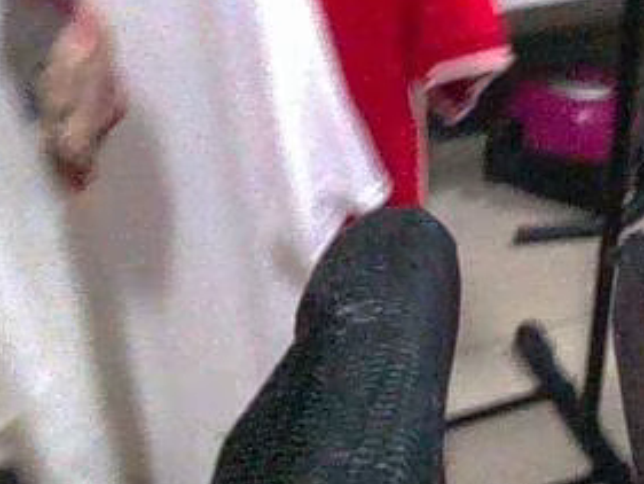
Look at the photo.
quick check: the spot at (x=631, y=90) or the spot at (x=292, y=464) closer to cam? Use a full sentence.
Of the spot at (x=631, y=90) and the spot at (x=292, y=464), the shallower in depth is the spot at (x=292, y=464).
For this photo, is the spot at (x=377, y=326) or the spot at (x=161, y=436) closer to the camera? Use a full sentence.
Comparing the spot at (x=377, y=326) and the spot at (x=161, y=436), the smaller distance from the camera belongs to the spot at (x=377, y=326).
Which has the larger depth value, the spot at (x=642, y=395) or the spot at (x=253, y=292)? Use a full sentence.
Between the spot at (x=642, y=395) and the spot at (x=253, y=292), the one lying at greater depth is the spot at (x=253, y=292).
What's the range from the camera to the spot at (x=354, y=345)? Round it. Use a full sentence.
In this image, the depth of the spot at (x=354, y=345) is roughly 3 in.
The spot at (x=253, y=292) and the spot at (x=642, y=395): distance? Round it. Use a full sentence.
The distance from the spot at (x=253, y=292) to the spot at (x=642, y=395) is 23 in.
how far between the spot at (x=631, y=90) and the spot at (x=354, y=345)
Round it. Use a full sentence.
The distance of the spot at (x=631, y=90) from the spot at (x=354, y=345) is about 32 in.
